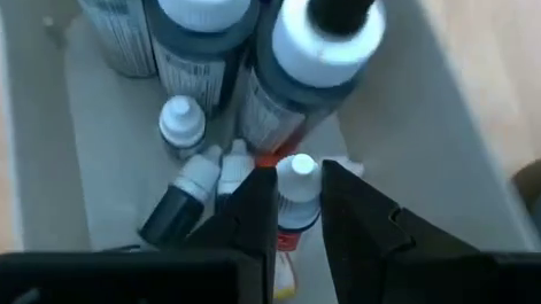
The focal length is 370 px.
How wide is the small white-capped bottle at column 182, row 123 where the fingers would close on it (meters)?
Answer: 0.017 meters
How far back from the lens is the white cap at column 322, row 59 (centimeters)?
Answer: 9.2 centimeters
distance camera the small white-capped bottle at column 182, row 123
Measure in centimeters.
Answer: 13.5 centimeters
